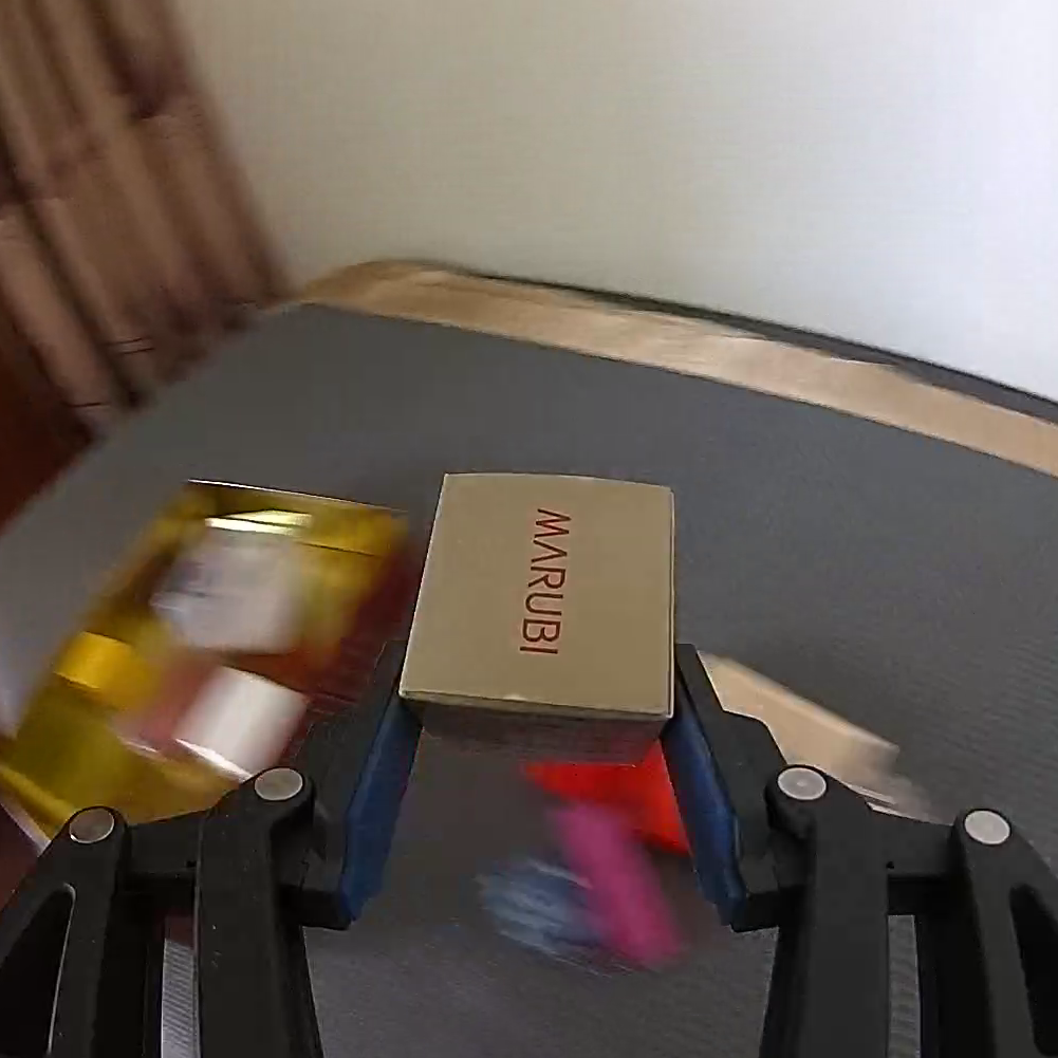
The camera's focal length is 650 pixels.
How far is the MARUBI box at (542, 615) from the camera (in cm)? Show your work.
Physical span: about 4.2 cm
Edges: (417, 608), (672, 624)
Span in pixels = sqrt((672 - 417)^2 + (624 - 608)^2) = 256 px
Distance = focal length * physical span / span in pixels = 650 * 4.2 / 256 = 10.7 cm
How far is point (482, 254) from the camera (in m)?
0.63
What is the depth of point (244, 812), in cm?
6.7
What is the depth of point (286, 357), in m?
0.53
